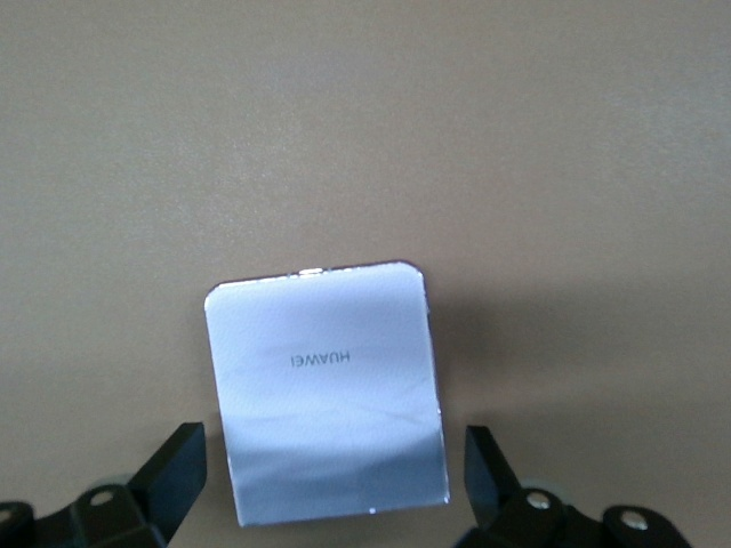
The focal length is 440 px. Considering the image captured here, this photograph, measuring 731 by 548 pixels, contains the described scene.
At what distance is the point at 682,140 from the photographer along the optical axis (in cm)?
16.6

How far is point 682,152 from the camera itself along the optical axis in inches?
6.55

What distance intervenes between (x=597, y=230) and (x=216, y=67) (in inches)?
6.05

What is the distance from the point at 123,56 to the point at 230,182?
0.059 m

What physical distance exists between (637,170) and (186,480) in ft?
0.625

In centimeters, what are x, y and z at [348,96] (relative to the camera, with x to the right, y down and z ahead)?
(-0.7, -6.6, 16.1)

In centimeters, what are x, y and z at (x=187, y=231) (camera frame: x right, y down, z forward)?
(-6.6, -1.6, 16.1)

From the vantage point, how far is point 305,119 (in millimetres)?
161

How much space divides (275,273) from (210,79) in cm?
7.4

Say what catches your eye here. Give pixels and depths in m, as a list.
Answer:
- pale lavender-white phone (326, 388): 0.143 m

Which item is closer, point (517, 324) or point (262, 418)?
point (262, 418)

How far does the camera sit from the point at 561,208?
0.165m

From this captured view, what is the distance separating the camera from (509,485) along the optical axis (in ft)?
0.375

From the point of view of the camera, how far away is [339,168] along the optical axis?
0.532 feet

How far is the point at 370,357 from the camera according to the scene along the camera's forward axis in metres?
0.143

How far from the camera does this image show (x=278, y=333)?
14.2 cm

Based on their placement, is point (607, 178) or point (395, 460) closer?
point (395, 460)
